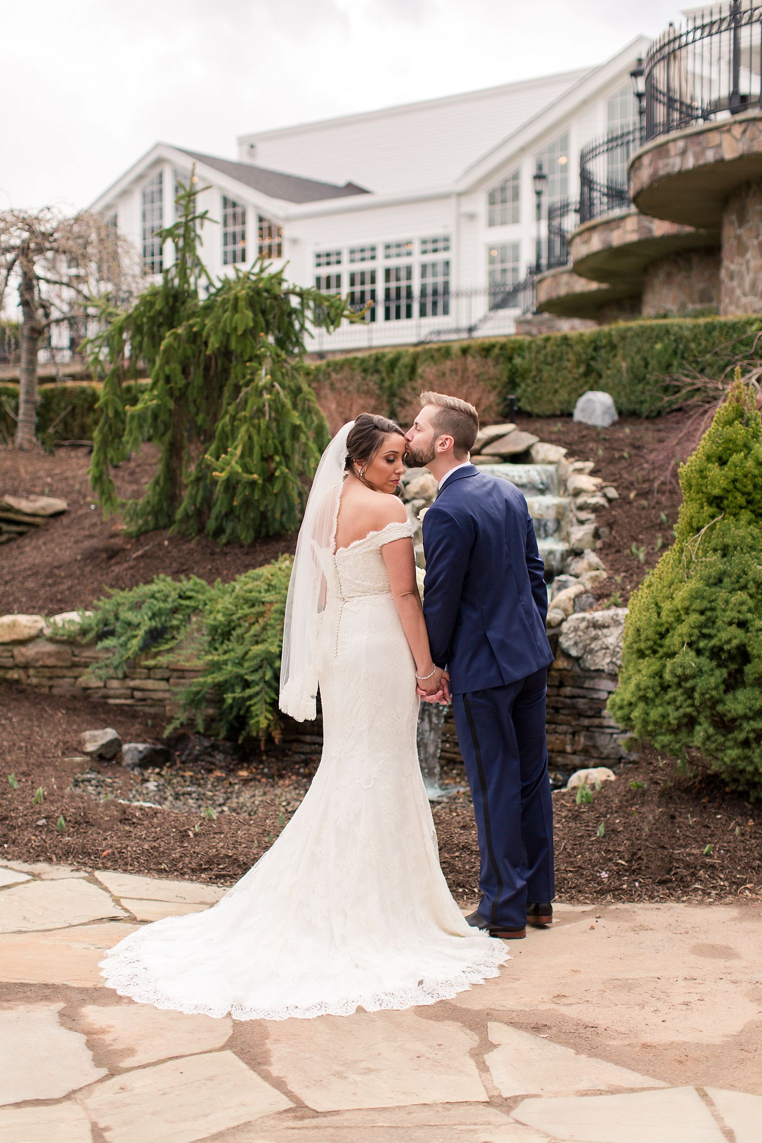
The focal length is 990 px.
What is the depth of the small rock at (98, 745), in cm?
698.0
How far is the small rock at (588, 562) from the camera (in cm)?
893.8
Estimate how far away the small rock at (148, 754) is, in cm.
706.6
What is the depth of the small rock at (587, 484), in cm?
1026.6
